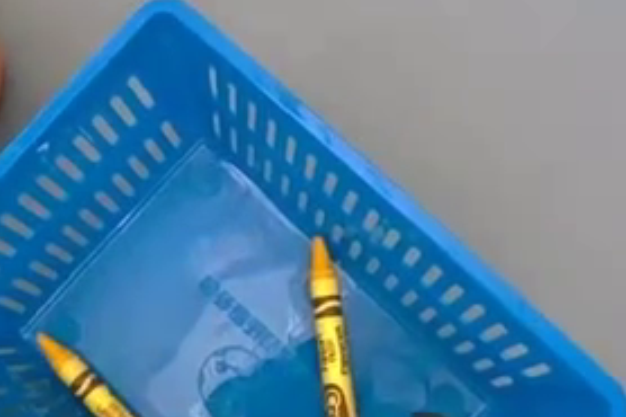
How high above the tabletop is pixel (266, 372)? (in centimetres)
About 0.0 cm.
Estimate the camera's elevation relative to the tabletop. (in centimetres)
About 22.5 cm.
